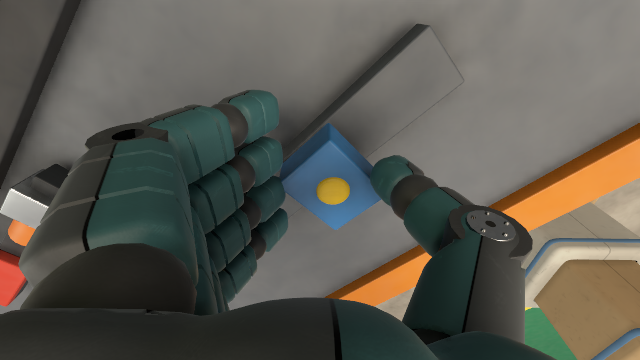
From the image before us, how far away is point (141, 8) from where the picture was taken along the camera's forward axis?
184mm

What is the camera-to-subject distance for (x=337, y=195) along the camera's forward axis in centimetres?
17.7

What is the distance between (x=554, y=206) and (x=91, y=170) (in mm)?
363

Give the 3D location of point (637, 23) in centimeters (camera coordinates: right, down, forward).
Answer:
(23.3, -11.5, 19.0)

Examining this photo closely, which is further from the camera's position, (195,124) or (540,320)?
(540,320)

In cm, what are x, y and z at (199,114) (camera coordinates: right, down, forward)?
(-4.9, -2.7, 10.6)

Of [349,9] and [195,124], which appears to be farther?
[349,9]

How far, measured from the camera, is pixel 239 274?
0.152 m

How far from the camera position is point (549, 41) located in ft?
0.644

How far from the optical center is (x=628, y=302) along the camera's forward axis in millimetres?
547

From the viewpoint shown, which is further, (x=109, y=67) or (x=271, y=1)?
(x=109, y=67)

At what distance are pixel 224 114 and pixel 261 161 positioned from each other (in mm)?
35

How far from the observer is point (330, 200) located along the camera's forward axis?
18.0 cm

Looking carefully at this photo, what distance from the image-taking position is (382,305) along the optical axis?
1971 millimetres

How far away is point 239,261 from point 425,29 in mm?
189

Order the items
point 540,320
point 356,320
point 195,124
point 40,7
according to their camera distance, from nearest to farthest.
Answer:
point 356,320 < point 195,124 < point 40,7 < point 540,320

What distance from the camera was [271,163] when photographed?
0.504 ft

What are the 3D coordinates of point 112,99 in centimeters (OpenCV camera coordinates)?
(-17.6, -6.8, 22.0)

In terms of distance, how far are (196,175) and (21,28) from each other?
199 millimetres

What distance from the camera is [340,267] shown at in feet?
1.132

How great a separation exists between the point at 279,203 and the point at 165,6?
16.2 cm

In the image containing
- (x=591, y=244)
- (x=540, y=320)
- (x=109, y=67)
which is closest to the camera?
(x=109, y=67)

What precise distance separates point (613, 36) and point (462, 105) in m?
0.111
